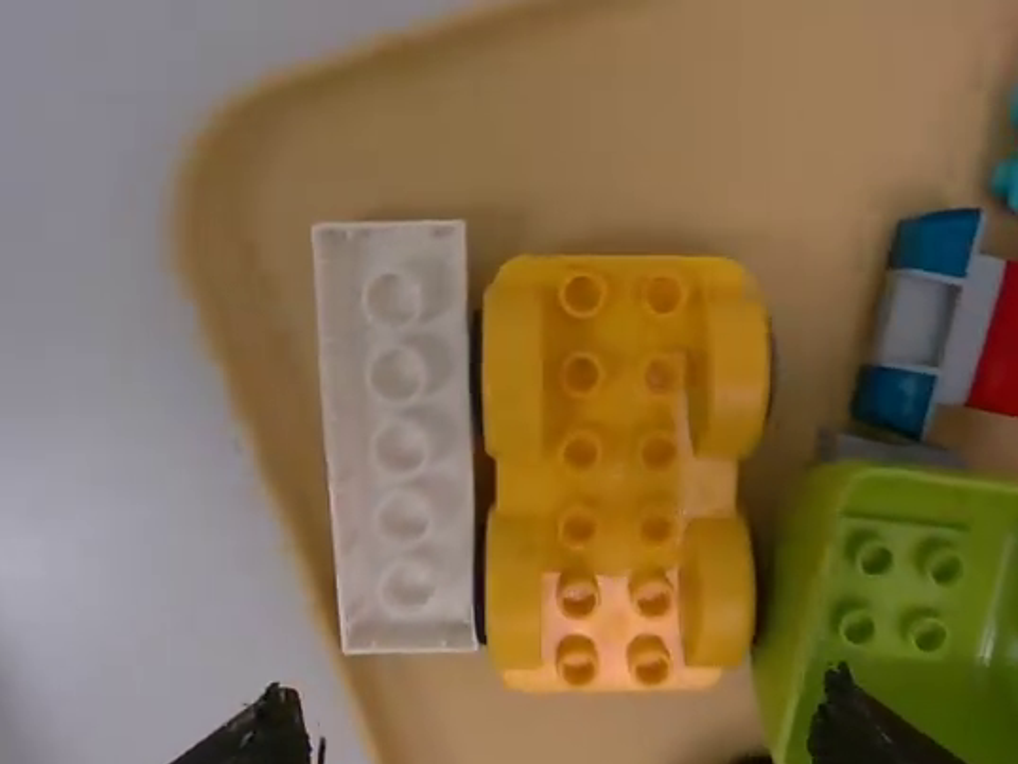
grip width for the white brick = 1.3 inches
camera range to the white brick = 6.4 inches
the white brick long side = 3.8 inches
